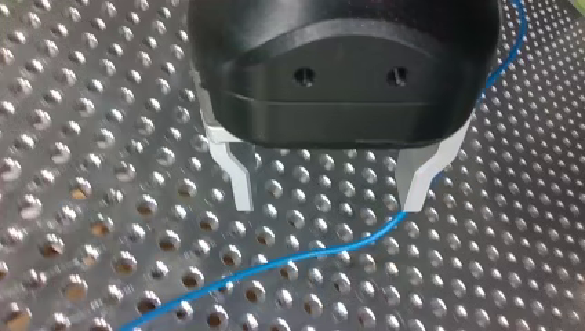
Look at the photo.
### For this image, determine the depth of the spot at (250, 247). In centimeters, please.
Estimated at 19.8 centimeters.

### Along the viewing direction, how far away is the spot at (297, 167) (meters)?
Its depth is about 0.232 meters.

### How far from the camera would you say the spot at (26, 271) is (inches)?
Close to 6.3 inches.

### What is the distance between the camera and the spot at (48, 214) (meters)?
Around 0.172 meters.

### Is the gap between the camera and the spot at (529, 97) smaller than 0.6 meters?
yes

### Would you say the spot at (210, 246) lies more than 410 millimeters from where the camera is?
no

